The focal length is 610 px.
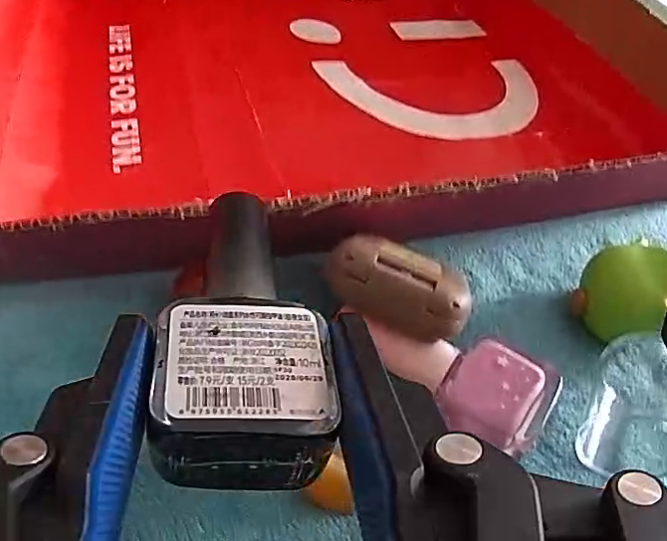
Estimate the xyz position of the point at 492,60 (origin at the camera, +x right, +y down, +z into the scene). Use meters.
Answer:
(0.104, -0.129, 0.364)

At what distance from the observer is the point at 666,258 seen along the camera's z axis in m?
0.21

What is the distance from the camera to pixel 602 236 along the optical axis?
268mm

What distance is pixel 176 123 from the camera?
0.27m

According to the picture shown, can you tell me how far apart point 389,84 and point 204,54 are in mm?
104

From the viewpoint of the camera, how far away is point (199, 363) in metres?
0.11

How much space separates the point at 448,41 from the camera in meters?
0.38

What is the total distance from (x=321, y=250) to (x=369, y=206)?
0.03 metres

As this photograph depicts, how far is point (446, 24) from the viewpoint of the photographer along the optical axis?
0.39m

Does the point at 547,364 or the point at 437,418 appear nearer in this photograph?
the point at 437,418

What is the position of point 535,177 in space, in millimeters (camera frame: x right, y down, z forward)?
(76, -32, 219)

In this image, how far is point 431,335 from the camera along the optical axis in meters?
0.19

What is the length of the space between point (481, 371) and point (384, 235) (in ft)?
0.23

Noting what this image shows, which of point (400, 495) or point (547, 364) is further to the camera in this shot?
point (547, 364)

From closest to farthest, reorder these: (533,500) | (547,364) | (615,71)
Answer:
(533,500)
(547,364)
(615,71)

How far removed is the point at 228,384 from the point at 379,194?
0.11m

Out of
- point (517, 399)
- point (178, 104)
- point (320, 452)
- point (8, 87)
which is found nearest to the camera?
point (320, 452)

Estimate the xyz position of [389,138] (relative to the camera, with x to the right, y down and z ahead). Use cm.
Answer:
(2.8, -6.2, 28.8)

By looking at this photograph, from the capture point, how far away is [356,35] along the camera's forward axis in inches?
14.26

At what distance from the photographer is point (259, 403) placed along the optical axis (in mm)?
105

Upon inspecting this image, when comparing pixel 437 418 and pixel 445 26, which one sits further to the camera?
pixel 445 26

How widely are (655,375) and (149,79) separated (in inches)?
10.86

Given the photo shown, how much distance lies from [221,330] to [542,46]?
334 mm
